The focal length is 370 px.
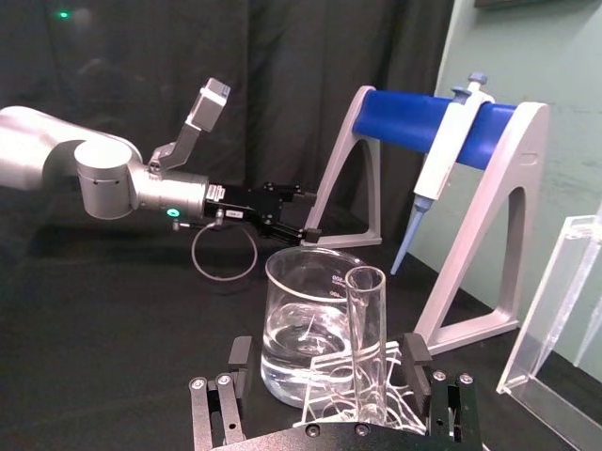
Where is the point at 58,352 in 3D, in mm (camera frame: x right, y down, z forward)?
(-233, 122, 354)

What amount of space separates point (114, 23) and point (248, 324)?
663 mm

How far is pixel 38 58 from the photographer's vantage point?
707 millimetres

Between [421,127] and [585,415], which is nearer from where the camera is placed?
[585,415]

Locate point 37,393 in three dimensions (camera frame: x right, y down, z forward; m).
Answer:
(-0.223, 0.142, 0.311)

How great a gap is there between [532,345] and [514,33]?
716 mm

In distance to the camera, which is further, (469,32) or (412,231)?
(469,32)

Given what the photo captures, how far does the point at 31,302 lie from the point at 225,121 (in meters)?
0.559

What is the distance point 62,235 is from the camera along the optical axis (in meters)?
0.576

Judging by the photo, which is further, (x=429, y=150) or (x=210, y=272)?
(x=210, y=272)

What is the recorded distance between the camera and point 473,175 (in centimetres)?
88.9

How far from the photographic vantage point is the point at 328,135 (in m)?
0.955

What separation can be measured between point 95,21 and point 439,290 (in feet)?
2.567

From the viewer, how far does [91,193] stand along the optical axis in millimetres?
431

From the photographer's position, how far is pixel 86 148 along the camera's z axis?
420mm

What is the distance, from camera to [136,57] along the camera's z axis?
75.1 cm

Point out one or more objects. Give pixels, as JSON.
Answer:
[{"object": "tube", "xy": [366, 339]}]

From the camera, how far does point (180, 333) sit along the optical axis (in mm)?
400
